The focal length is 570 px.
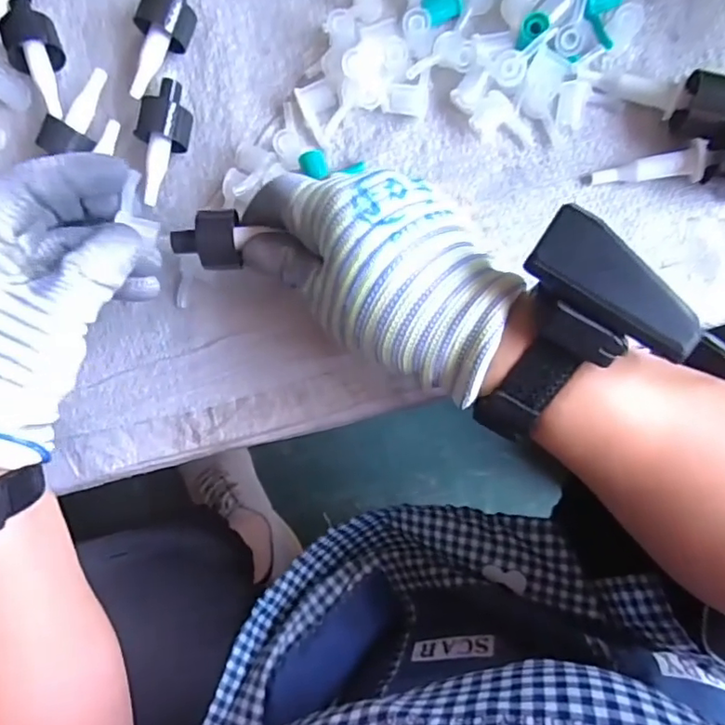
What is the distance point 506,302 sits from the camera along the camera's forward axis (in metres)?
0.241

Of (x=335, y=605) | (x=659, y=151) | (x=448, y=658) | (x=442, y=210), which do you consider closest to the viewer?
(x=442, y=210)

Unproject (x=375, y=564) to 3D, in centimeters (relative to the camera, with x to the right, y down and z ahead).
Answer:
(1.0, 15.3, 41.9)

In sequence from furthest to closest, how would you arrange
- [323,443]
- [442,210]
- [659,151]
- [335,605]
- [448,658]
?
[323,443], [335,605], [448,658], [659,151], [442,210]

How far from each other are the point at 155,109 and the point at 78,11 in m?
0.092

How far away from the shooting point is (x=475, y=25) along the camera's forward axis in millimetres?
343

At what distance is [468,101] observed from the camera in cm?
33.3

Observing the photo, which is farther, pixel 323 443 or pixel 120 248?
pixel 323 443

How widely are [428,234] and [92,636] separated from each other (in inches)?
10.65

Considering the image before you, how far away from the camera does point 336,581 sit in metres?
0.415

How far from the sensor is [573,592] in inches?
14.17

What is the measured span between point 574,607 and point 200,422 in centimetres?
27.1

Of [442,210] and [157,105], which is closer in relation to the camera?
[442,210]

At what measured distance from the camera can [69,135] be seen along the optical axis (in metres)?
0.349

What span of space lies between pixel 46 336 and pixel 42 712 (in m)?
0.181

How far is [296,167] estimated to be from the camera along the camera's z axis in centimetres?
34.5

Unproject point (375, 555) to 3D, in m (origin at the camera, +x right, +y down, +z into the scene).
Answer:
(0.010, 0.146, 0.420)

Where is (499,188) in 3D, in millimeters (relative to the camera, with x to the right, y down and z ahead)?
(80, -100, 339)

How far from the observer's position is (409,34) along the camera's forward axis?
337 mm

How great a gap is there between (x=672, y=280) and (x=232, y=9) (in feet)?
0.993

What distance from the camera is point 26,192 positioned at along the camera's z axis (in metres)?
0.264

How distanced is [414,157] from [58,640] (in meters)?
0.323

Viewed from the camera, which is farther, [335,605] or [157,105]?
[335,605]
